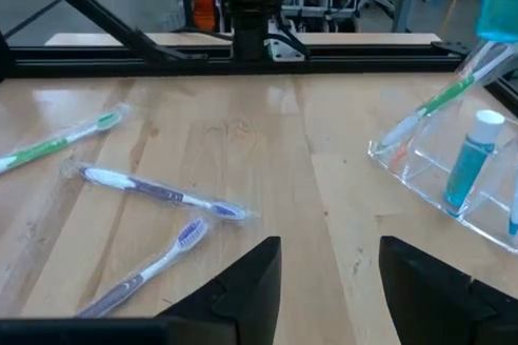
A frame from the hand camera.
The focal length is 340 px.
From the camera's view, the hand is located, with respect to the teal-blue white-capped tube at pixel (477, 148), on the left.
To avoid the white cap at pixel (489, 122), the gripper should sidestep left.
